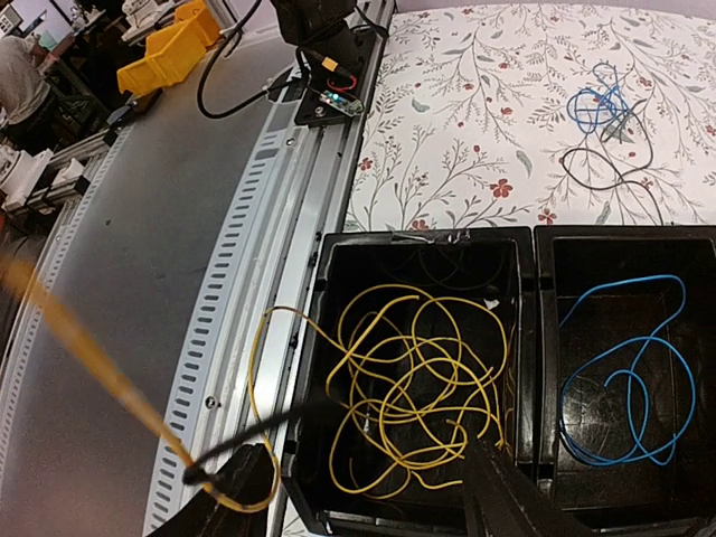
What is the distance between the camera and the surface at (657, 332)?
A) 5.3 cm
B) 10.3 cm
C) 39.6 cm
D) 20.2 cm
D)
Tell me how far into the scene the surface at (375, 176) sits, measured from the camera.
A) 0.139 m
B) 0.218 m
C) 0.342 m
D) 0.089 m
C)
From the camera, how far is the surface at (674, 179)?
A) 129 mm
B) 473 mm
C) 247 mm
C)
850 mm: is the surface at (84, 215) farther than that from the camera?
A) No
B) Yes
A)
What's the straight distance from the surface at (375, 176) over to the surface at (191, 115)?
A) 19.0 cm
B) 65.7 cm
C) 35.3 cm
C)
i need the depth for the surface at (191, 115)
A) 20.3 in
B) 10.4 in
A)
